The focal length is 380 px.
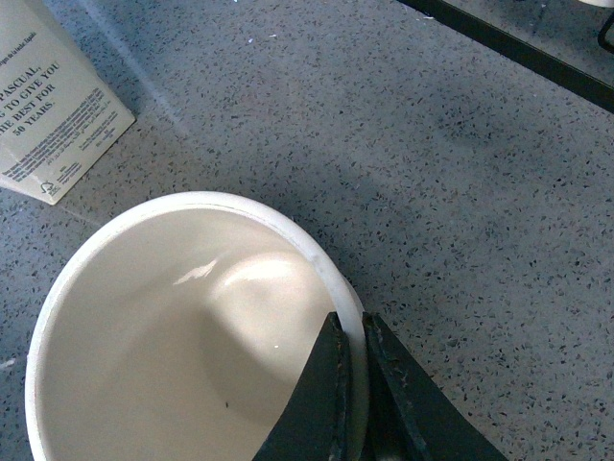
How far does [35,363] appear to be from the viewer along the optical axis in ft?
0.333

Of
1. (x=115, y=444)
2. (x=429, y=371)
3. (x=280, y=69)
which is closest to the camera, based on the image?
(x=115, y=444)

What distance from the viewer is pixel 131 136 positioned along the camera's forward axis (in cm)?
23.7

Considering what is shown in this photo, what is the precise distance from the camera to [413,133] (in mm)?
220

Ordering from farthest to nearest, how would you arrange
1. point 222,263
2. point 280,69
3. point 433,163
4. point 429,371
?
point 280,69
point 433,163
point 429,371
point 222,263

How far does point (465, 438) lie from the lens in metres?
0.060

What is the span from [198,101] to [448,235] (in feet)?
0.563

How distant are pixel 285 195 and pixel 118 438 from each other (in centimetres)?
13.9

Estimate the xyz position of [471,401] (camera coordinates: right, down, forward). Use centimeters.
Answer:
(7.7, 7.8, 17.7)

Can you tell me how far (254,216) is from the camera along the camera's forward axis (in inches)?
3.81

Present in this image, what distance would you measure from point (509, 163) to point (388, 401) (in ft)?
0.602

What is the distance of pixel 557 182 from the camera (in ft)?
0.668

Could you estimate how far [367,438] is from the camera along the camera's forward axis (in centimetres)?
8.6

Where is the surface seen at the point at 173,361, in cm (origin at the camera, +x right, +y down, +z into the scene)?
(-5.2, 4.8, 14.6)

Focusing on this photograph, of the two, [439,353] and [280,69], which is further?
[280,69]

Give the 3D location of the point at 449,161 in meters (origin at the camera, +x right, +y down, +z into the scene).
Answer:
(0.079, -0.041, 0.213)

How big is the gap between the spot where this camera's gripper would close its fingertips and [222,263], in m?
0.069

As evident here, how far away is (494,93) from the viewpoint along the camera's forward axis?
223 millimetres

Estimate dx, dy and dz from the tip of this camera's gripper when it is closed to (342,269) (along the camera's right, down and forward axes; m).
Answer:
(0.010, -0.005, 0.100)

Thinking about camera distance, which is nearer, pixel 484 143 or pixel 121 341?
pixel 121 341

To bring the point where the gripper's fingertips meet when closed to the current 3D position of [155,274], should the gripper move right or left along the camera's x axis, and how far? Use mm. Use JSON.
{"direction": "left", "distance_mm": 60}

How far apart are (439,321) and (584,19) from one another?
0.669ft

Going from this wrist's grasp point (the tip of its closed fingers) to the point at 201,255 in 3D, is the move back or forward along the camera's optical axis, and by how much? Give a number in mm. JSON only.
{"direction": "forward", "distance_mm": 42}

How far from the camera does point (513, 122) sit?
0.216m

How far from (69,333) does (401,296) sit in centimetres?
14.4

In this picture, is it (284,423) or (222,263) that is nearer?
(284,423)

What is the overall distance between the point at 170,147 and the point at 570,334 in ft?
0.783
